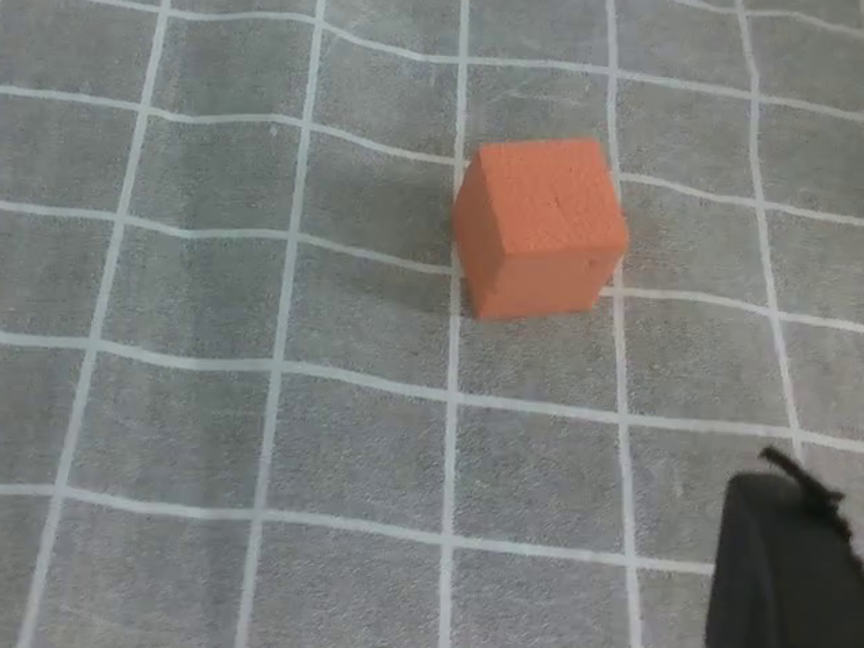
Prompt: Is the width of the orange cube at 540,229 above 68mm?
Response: no

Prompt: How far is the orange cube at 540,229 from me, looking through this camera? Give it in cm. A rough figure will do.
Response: about 32cm

